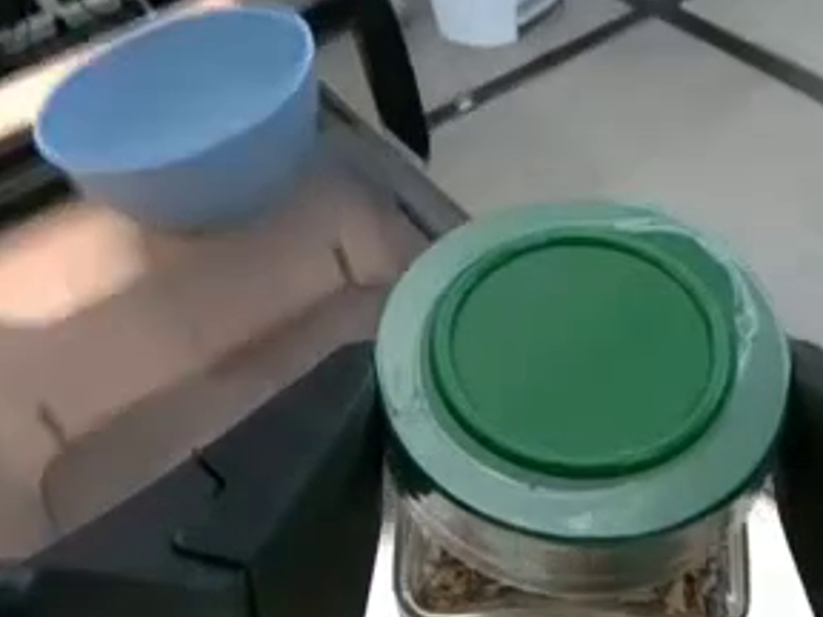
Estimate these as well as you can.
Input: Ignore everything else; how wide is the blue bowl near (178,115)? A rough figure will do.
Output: about 0.14 m
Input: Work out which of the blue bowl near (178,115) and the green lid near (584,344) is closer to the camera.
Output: the green lid
